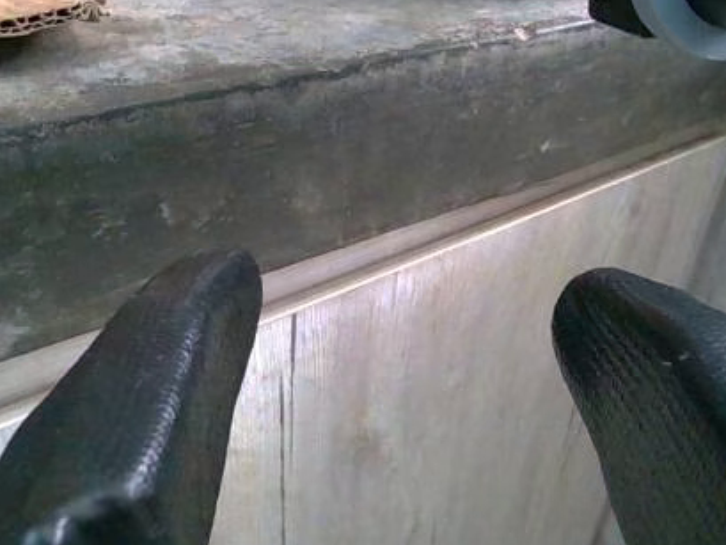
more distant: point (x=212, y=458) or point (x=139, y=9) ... point (x=139, y=9)
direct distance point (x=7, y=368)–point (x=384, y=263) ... 6 in
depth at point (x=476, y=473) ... 18 in
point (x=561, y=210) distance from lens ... 14 in
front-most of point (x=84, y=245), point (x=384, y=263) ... point (x=84, y=245)
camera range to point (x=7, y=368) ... 9 in
